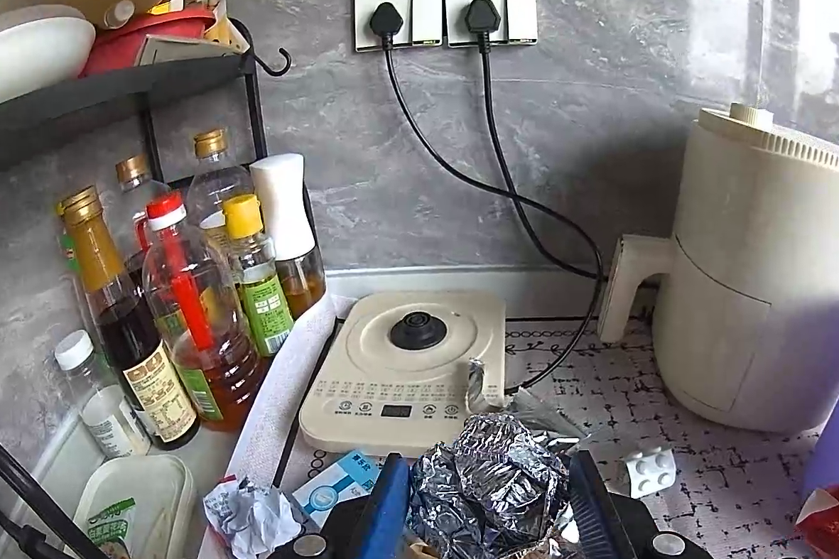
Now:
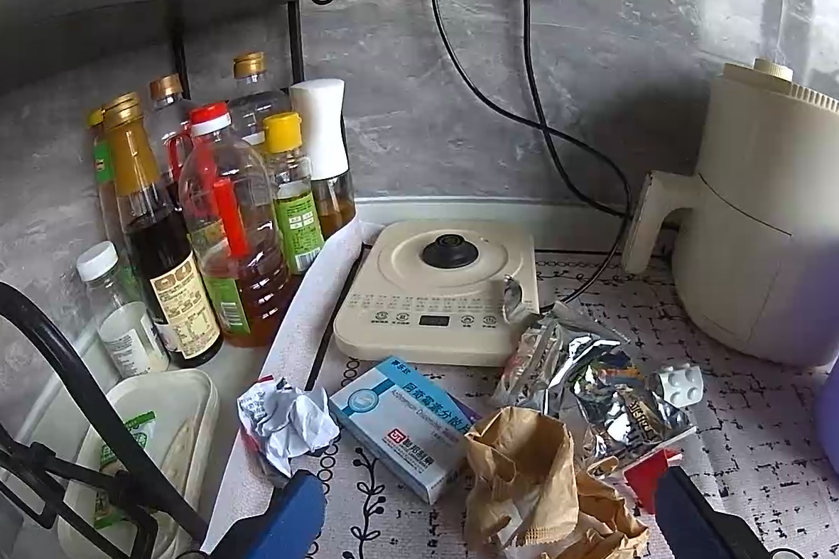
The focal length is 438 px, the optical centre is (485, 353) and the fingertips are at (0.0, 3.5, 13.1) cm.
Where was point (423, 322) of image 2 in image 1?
[385, 413]
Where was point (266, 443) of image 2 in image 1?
[232, 540]
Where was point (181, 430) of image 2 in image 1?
[159, 517]
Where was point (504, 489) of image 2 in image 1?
out of view
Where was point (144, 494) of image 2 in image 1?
out of view
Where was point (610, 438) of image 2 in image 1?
[565, 541]
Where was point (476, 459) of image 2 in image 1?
out of view
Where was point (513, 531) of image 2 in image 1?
out of view
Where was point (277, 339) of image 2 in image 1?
[245, 431]
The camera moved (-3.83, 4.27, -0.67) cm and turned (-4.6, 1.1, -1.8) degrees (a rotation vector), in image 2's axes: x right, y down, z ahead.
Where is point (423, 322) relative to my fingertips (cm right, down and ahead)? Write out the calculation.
In image 1: (385, 413)
Lens distortion: small
Without the rotation = (385, 413) rotated by (4.6, -1.1, 1.8) degrees = (376, 374)
Parallax in y = 374 - 322 = 52 px
Pixels from centre = 374 - 353 = 21 px
Depth = (focal length * move down - pixels from centre * move ahead) / parallax = (438 * 4.27 - 21 * (-0.67)) / 52 = (1870.26 - (-14.07)) / 52 = 1884.33 / 52 = 36.2 cm
Right of the camera = (x - centre x) * depth / focal length = (423 - 485) * 36.2 / 438 = -5.1 cm
Down from the camera = (y - centre y) * depth / focal length = (322 - 353) * 36.2 / 438 = -2.6 cm
From the fingertips = (right, down, depth) - fingertips = (-5.1, -2.6, 36.2) - (0.0, 3.5, 13.1) = (-5.1, -6.1, 23.1) cm
Is that point where the fingertips would close? no
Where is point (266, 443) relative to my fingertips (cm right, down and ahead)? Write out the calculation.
In image 1: (232, 540)
Lens distortion: too large to triangulate
Estimated depth ~ 24.5 cm
Right of the camera ~ -13.7 cm
Down from the camera ~ 5.6 cm
From the fingertips = (right, down, depth) - fingertips = (-13.7, 5.6, 24.5) - (0.0, 3.5, 13.1) = (-13.7, 2.1, 11.4) cm
Is that point where the fingertips would close? no
